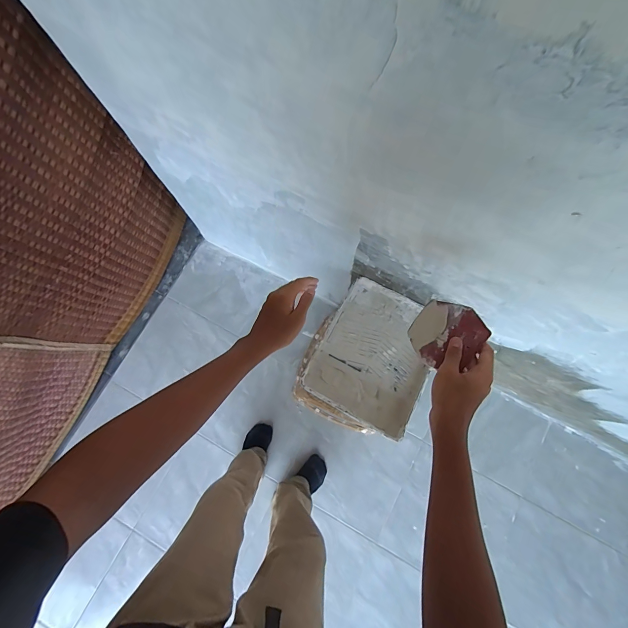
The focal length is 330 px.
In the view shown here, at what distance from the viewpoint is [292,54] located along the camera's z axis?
38.2 cm

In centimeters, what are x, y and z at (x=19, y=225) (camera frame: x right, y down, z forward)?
(-75.1, -22.4, 83.0)

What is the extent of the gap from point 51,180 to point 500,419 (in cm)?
160.2

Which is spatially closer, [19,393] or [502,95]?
[502,95]

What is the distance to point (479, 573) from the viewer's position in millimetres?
328

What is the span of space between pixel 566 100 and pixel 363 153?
0.24 meters

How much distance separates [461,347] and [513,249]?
6.96 inches

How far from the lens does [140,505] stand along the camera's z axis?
1211mm

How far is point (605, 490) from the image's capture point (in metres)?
1.18

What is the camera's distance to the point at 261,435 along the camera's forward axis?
124.9cm

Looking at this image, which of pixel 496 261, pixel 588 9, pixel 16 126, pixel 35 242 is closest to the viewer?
pixel 588 9

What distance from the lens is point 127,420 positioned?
1.145ft

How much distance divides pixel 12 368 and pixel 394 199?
3.823ft

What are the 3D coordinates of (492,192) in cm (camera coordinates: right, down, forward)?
(22.7, -15.4, 41.3)

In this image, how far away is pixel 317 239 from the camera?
33.54 inches

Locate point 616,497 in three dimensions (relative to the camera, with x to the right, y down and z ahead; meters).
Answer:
(1.093, 0.664, 1.175)

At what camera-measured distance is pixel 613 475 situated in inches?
46.63

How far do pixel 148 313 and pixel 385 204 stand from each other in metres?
1.20

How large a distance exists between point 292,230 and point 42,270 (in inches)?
28.88

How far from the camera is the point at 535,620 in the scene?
1092 millimetres

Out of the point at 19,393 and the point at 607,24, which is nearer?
the point at 607,24

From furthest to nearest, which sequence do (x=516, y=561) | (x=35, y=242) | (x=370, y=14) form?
1. (x=516, y=561)
2. (x=35, y=242)
3. (x=370, y=14)
